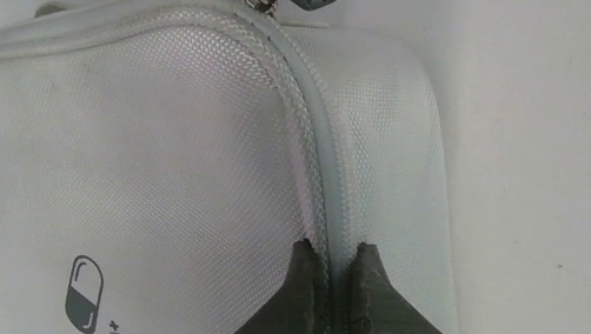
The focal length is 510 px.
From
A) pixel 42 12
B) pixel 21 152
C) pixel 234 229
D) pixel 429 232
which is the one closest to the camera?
pixel 234 229

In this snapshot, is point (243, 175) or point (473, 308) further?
point (473, 308)

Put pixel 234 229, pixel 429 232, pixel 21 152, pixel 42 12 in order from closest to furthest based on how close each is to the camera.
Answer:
pixel 234 229, pixel 429 232, pixel 21 152, pixel 42 12

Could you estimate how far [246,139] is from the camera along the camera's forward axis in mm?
143

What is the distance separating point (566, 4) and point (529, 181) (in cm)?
6.3

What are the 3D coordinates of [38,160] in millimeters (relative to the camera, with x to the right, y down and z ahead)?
(-99, -2, 209)

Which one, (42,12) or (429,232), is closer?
(429,232)

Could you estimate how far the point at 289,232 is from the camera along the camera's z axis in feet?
0.466

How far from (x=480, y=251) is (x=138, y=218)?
0.132m

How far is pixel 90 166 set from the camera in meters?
0.191

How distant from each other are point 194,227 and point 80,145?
0.185ft

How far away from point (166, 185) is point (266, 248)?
4.2 centimetres

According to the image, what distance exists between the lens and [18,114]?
0.208 meters

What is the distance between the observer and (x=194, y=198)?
163 millimetres

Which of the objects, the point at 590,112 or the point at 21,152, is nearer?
the point at 590,112

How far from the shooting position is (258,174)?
144mm

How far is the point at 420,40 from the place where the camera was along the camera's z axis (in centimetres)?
19.8

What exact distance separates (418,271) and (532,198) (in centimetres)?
5.3

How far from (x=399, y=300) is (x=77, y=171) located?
0.143m

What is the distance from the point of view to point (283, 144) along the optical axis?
5.32 inches

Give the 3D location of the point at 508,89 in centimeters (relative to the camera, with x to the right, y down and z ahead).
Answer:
(7.8, -2.8, 18.1)

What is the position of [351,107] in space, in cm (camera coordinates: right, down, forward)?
(1.6, -1.6, 13.9)

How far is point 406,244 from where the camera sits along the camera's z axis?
16.7cm
